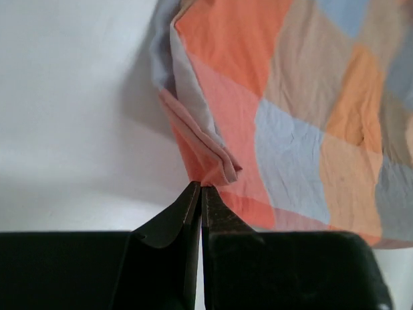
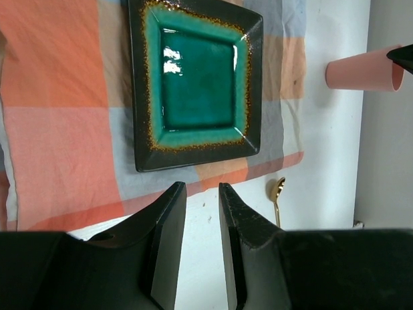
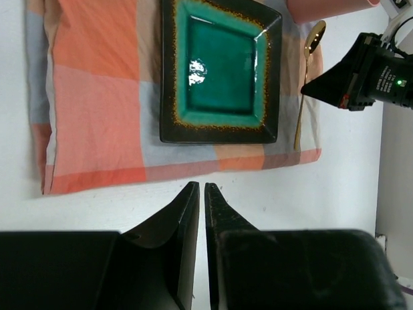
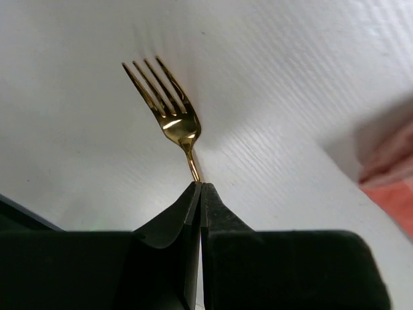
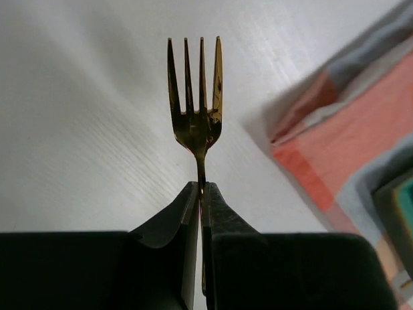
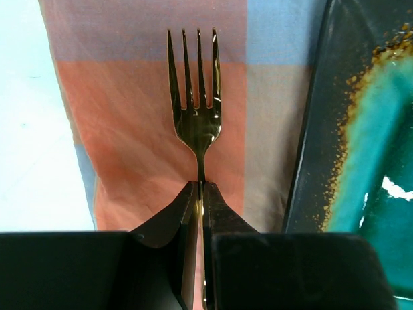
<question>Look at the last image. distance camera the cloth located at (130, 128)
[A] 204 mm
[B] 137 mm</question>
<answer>[B]</answer>
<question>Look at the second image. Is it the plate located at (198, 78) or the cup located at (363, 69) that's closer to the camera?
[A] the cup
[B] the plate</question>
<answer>[B]</answer>
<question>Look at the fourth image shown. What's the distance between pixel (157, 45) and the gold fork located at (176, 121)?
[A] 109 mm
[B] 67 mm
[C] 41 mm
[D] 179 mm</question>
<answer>[C]</answer>
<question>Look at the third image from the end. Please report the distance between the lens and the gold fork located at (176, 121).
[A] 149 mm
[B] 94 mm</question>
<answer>[A]</answer>
